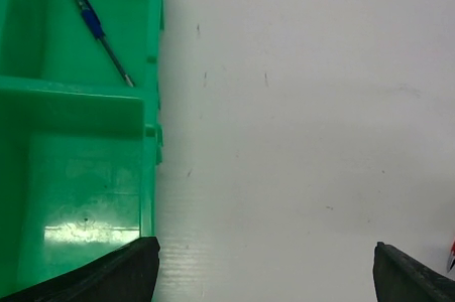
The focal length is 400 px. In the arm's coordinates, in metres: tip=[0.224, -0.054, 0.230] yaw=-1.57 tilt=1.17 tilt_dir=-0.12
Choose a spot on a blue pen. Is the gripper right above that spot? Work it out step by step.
Blue pen: at (92, 20)
Going straight down, the gripper lands at: (208, 286)
Error right in the image ≈ -0.126 m
Error up in the image ≈ 0.245 m
Image right, in the arm's axes = (cos(yaw), sin(yaw)) = (cos(-1.57), sin(-1.57)) = (0.001, -1.000)
Image up, in the arm's axes = (-sin(yaw), cos(yaw)) = (1.000, 0.001)
Move = error right · image right + error up · image up = -0.126 · (0.001, -1.000) + 0.245 · (1.000, 0.001) = (0.245, 0.126) m
Target = tip + move = (0.224, -0.054) + (0.245, 0.126) = (0.469, 0.072) m
Distance to move = √(0.245² + 0.126²) = 0.276 m
Lined up (within 0.02 m)? 0.276 ≥ 0.02, so no
